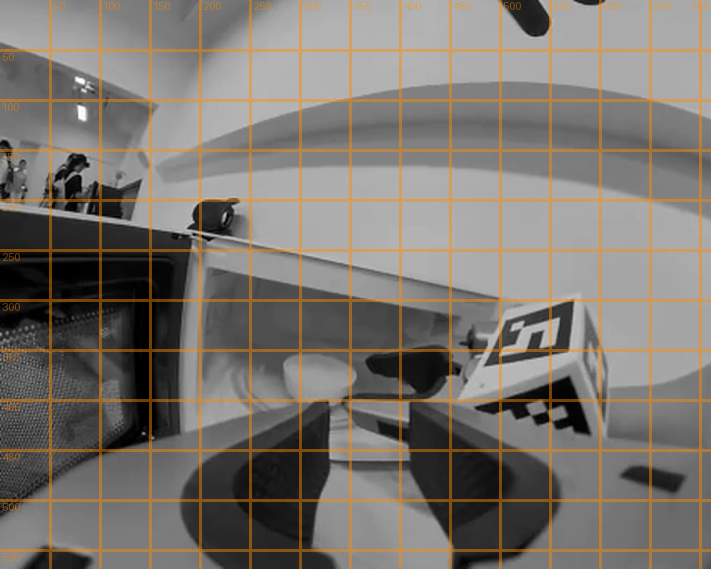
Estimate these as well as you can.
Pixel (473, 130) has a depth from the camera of sixty-two centimetres.
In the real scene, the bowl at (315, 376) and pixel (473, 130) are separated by seventy-seven centimetres, point to point.
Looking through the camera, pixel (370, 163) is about eighty-two centimetres away.
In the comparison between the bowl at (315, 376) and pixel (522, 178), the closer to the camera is the bowl at (315, 376).
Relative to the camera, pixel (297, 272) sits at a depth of twenty-five centimetres.
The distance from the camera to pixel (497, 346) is fourteen centimetres.
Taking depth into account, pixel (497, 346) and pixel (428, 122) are eighty-one centimetres apart.
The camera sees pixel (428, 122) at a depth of seventy centimetres.
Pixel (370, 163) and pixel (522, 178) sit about forty-nine centimetres from each other.
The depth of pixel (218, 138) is one hundred twenty-four centimetres.
